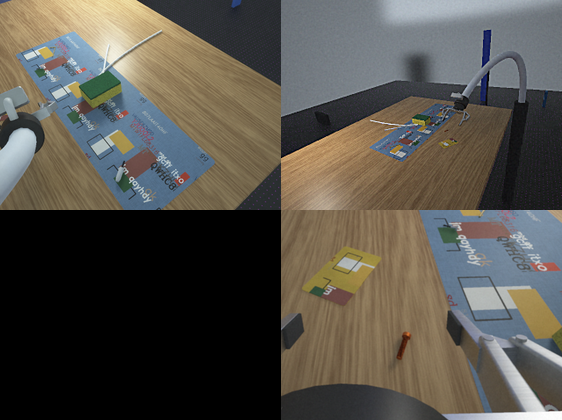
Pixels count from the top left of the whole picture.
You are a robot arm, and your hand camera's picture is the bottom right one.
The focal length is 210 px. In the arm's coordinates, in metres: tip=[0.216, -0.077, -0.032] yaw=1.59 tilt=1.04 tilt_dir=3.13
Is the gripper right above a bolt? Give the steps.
Bolt: pixel (403, 344)
Spot straight below the gripper: (376, 355)
Gap right in the picture ≈ 0.022 m
Gap up in the picture ≈ 0.007 m
Picture right, in the arm's axes = (cos(yaw), sin(yaw)) = (cos(1.59), sin(1.59)) = (-0.019, 1.000)
Picture up, in the arm's axes = (-sin(yaw), cos(yaw)) = (-1.000, -0.019)
Move = gap right × picture right + gap up × picture up = 0.022 × (-0.019, 1.000) + 0.007 × (-1.000, -0.019) = (-0.007, 0.022) m
New position = tip + move = (0.216, -0.077) + (-0.007, 0.022) = (0.209, -0.055) m
Distance to move = √((-0.007)² + 0.022²) = 0.023 m
Lined up (within 0.02 m)? 0.023 ≥ 0.02, so no
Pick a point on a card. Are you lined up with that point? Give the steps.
Card: pixel (342, 276)
Spot straight below the gripper: (376, 355)
Gap right in the picture ≈ -0.041 m
Gap up in the picture ≈ 0.096 m
Picture right, in the arm's axes = (cos(yaw), sin(yaw)) = (cos(1.59), sin(1.59)) = (-0.019, 1.000)
Picture up, in the arm's axes = (-sin(yaw), cos(yaw)) = (-1.000, -0.019)
Move = gap right × picture right + gap up × picture up = -0.041 × (-0.019, 1.000) + 0.096 × (-1.000, -0.019) = (-0.095, -0.043) m
New position = tip + move = (0.216, -0.077) + (-0.095, -0.043) = (0.121, -0.120) m
Distance to move = √((-0.095)² + (-0.043)²) = 0.104 m
Lined up (within 0.02 m)? 0.104 ≥ 0.02, so no
